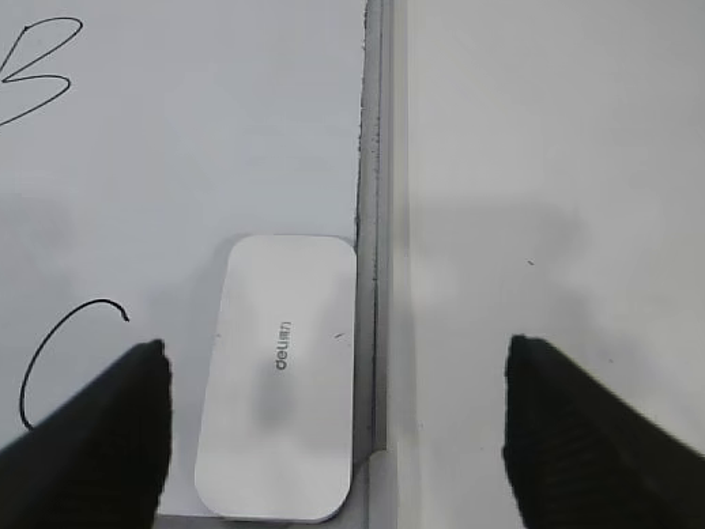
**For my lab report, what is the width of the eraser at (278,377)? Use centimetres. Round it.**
6

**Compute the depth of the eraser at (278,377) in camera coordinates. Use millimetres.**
284

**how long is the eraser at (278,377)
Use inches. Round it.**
5

